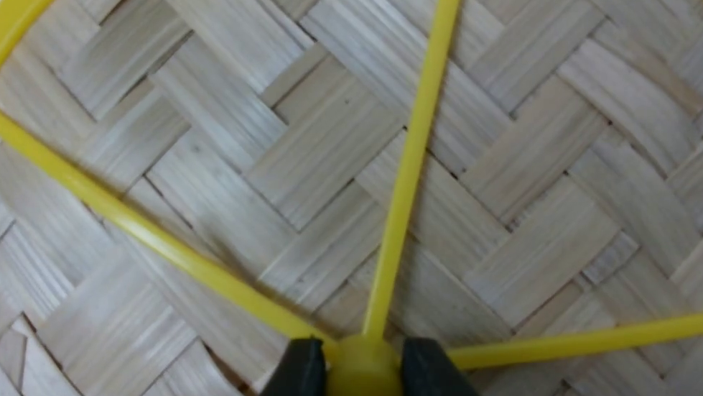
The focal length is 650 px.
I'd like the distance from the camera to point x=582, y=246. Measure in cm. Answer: Seen from the camera, point x=582, y=246 lies at a depth of 14 cm.
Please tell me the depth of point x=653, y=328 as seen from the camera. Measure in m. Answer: The camera sees point x=653, y=328 at a depth of 0.13 m.
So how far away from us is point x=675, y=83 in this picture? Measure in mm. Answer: From the viewpoint of this photo, point x=675, y=83 is 135 mm away.
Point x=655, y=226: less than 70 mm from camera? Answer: Nope
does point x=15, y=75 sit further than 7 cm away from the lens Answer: Yep
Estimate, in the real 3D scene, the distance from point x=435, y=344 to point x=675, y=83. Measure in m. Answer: Taking depth into account, point x=435, y=344 and point x=675, y=83 are 0.07 m apart.
